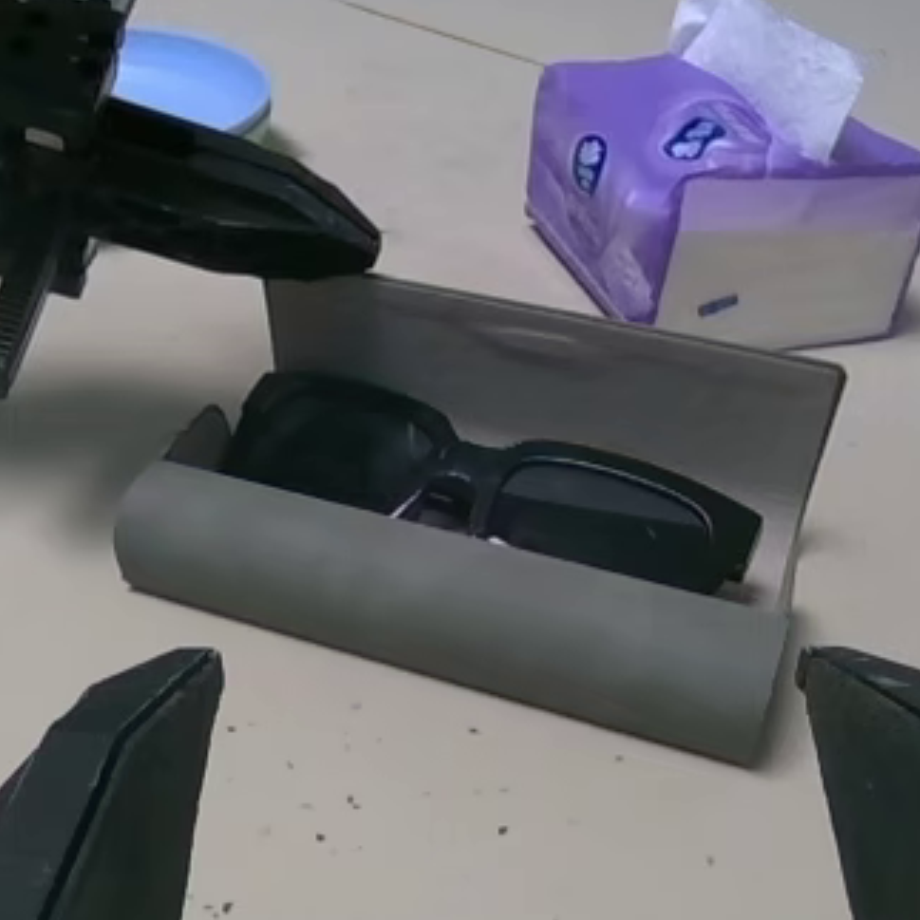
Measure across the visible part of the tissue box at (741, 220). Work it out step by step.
Actual size ≈ 14.1 cm
Endpoints: (533, 146), (906, 279)
Size in pixels = √((906 - 533)² + (279 - 146)²) = 396 px
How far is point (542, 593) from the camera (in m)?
0.237
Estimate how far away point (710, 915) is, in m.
0.205
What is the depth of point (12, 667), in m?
0.247
